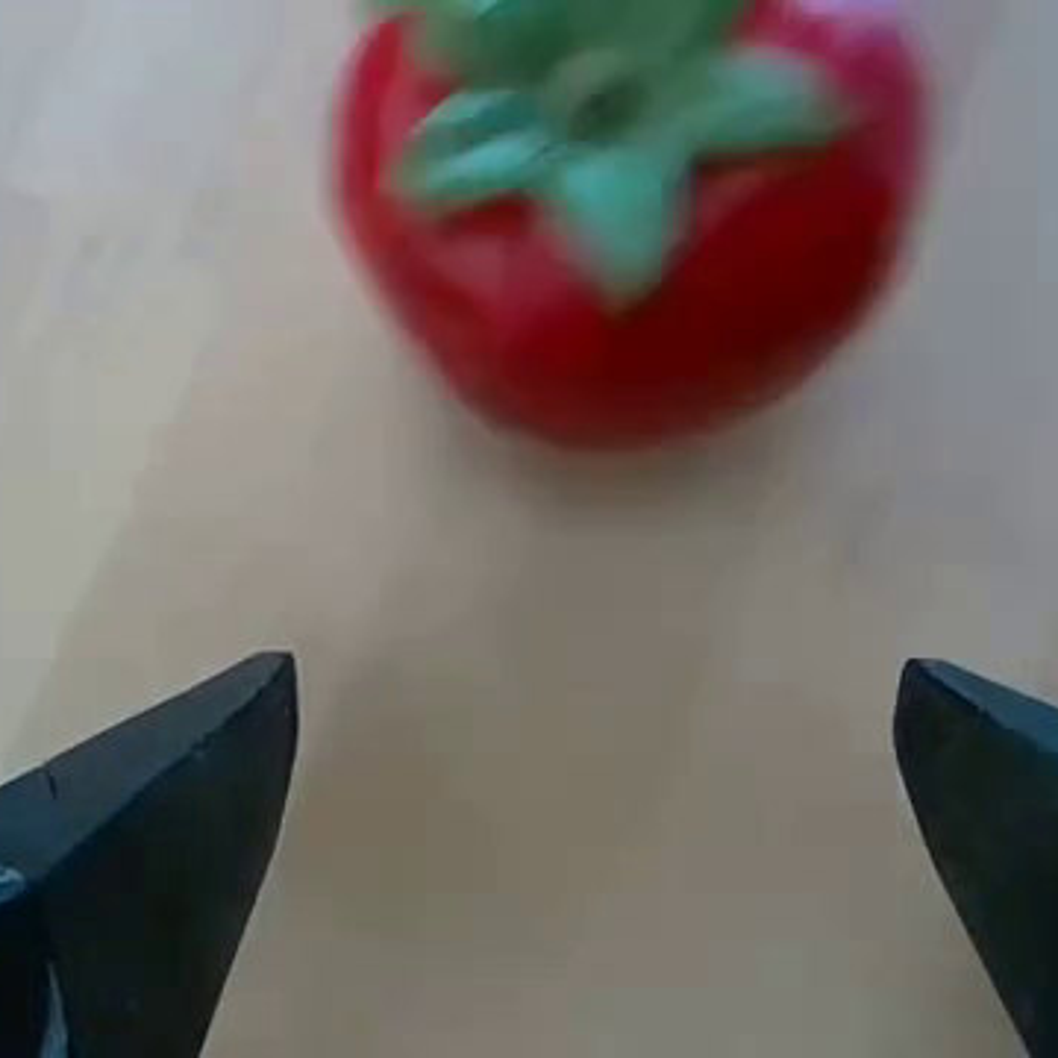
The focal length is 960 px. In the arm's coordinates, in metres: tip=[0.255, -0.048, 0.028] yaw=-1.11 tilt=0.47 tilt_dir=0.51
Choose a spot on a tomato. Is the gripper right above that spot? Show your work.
Tomato: at (601, 371)
Going straight down, the gripper lands at: (552, 691)
Offset right in the image ≈ 0.003 m
Offset up in the image ≈ 0.037 m
Image right, in the arm's axes = (cos(yaw), sin(yaw)) = (cos(-1.11), sin(-1.11)) = (0.445, -0.896)
Image up, in the arm's axes = (-sin(yaw), cos(yaw)) = (0.896, 0.445)
Move = offset right · image right + offset up · image up = 0.003 · (0.445, -0.896) + 0.037 · (0.896, 0.445) = (0.034, 0.014) m
New position = tip + move = (0.255, -0.048) + (0.034, 0.014) = (0.289, -0.034) m
Distance to move = √(0.034² + 0.014²) = 0.037 m
Lined up (within 0.02 m)? 0.037 ≥ 0.02, so no
